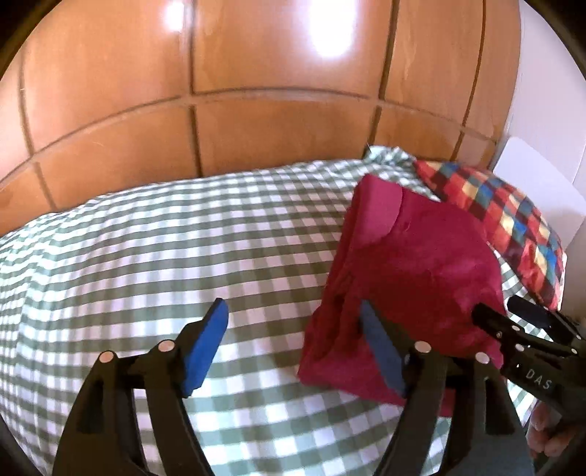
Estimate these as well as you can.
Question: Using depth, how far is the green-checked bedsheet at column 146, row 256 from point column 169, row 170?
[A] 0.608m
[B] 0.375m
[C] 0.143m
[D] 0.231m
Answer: [D]

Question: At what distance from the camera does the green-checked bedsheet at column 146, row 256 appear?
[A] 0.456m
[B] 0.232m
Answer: [B]

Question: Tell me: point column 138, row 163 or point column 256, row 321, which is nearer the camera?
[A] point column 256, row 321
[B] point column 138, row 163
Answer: [A]

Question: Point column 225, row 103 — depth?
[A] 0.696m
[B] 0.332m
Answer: [B]

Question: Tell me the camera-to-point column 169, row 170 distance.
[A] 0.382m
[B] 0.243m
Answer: [A]

